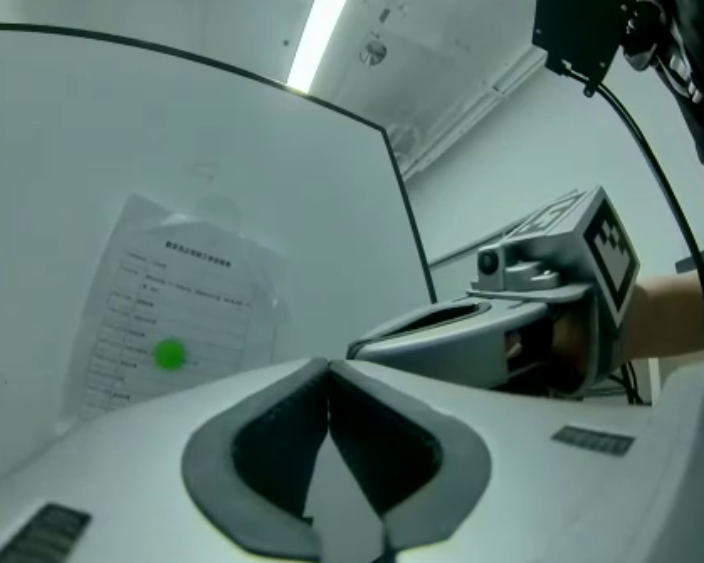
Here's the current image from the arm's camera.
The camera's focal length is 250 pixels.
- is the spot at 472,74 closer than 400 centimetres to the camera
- yes
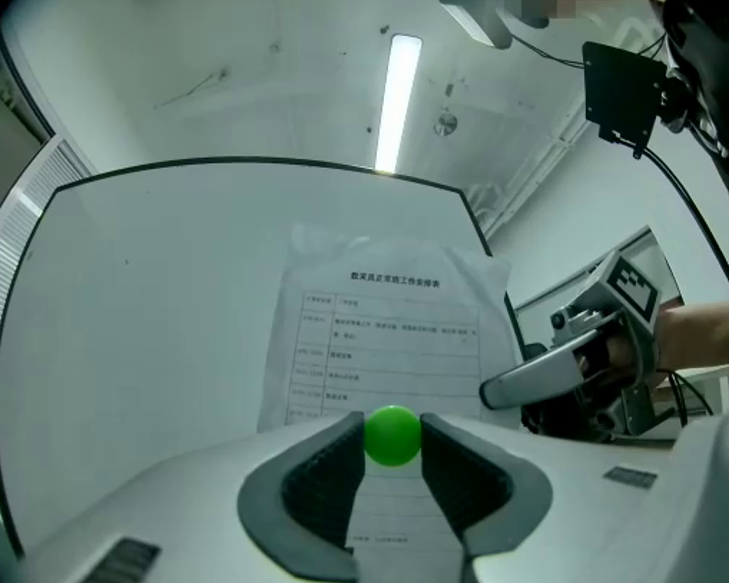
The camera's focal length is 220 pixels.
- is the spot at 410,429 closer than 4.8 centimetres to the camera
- no
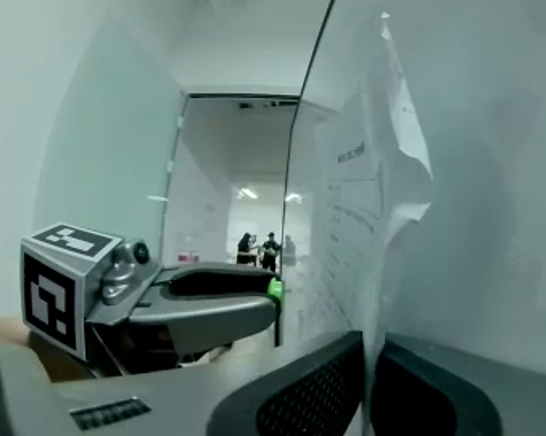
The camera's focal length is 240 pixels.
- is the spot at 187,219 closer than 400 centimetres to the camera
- yes
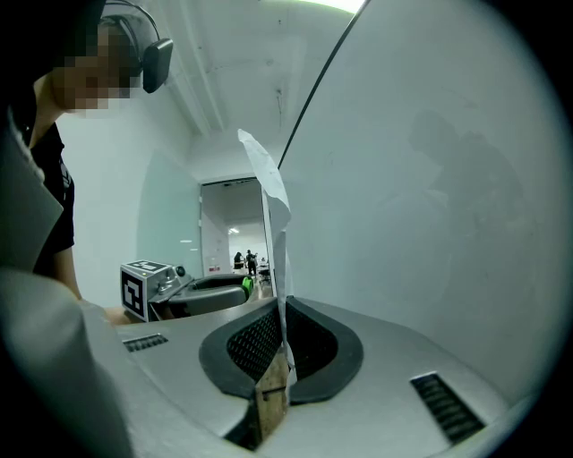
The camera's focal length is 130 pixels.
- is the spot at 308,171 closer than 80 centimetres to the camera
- yes
